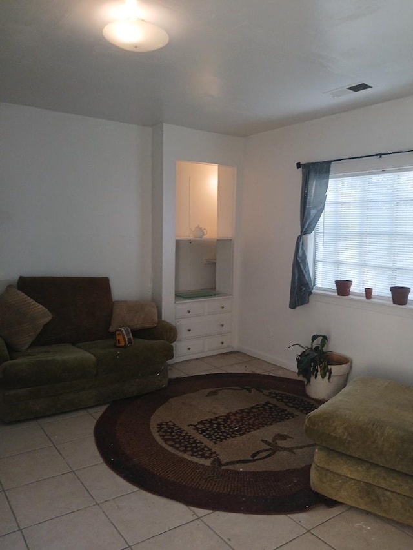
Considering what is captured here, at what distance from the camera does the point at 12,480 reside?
8.20 ft

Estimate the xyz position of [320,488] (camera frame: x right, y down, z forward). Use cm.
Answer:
(62, 117, 238)

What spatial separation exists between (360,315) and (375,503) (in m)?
1.82

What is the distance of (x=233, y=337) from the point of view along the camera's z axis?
201 inches

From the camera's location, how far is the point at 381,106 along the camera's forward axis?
3545 mm

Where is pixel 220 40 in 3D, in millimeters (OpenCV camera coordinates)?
(77, -1301, 2404)

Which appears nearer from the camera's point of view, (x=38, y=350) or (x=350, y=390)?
(x=350, y=390)

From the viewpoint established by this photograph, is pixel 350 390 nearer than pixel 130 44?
No

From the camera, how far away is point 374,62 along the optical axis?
2.69 m

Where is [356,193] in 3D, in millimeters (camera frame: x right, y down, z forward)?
(1326, -719, 3838)

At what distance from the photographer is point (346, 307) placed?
153 inches

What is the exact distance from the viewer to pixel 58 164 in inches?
159

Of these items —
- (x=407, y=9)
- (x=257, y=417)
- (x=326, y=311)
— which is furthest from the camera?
(x=326, y=311)

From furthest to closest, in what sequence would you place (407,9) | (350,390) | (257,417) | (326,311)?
(326,311) → (257,417) → (350,390) → (407,9)

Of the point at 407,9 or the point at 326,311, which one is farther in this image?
the point at 326,311

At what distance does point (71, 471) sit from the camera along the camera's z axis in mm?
2611

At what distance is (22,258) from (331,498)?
10.3 feet

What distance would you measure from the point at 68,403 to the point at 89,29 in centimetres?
255

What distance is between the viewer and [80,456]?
9.09 ft

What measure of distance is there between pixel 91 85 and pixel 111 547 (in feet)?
9.66

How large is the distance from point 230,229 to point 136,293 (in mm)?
1299

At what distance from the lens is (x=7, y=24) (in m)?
2.29

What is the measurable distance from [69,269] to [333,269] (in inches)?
99.4
